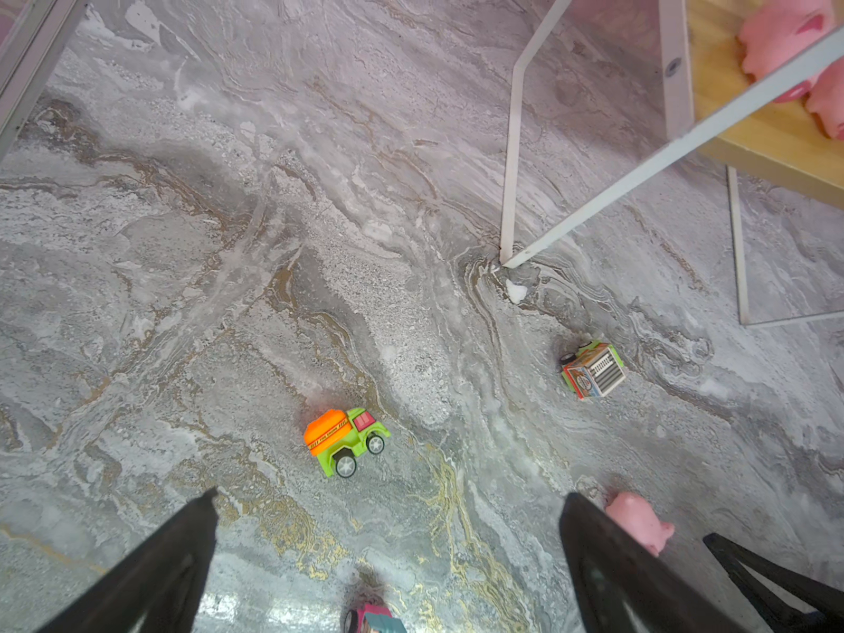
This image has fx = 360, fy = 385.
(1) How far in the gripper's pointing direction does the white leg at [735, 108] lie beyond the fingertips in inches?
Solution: 3.9 inches.
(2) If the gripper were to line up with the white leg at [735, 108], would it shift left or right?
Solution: Right.
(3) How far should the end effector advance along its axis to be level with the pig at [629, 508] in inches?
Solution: 4.9 inches.
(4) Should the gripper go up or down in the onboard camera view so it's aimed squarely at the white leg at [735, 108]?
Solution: Up.
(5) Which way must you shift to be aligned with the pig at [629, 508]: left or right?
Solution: Right.
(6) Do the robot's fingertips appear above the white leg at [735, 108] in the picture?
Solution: No.
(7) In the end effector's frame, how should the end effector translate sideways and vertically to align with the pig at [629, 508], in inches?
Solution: 7.7 inches right, 6.9 inches down.
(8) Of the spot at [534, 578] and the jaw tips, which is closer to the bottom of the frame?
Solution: The spot at [534, 578].
